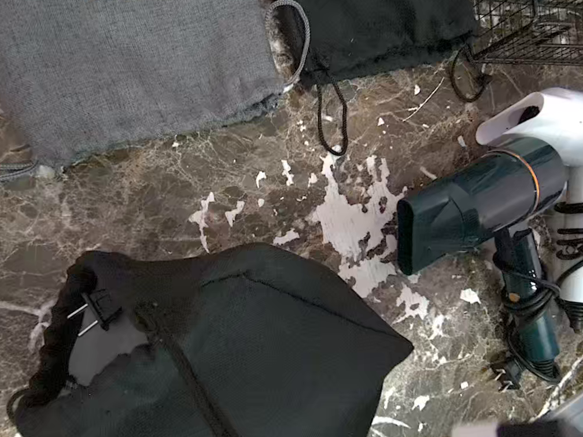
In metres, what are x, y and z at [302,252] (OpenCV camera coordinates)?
(0.008, 0.028, 0.329)

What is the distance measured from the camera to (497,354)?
0.407m

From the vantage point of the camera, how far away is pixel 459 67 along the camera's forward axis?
16.21 inches

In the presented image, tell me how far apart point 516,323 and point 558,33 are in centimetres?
29.8

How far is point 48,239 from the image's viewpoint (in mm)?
257

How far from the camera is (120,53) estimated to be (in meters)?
0.277

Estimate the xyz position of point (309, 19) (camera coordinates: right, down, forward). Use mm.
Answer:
(13, -150, 332)

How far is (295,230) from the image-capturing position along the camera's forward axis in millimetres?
329

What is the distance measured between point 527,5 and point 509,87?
0.282ft

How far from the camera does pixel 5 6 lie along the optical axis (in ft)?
0.808

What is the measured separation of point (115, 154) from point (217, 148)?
7.4 centimetres

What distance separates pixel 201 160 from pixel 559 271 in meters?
0.397

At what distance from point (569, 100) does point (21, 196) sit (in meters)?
0.451

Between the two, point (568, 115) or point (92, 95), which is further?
point (568, 115)

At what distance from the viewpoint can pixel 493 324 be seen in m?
0.408

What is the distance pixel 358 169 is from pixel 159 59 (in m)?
0.183

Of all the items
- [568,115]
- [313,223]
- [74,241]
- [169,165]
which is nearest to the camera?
[74,241]

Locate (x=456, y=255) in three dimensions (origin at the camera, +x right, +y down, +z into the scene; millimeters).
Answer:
(163, 36, 395)

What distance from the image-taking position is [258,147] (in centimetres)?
32.2

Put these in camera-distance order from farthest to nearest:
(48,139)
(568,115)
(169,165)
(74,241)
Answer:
(568,115)
(169,165)
(74,241)
(48,139)

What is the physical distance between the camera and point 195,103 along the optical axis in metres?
0.290

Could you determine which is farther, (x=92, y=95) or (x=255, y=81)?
(x=255, y=81)

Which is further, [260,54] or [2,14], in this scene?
[260,54]
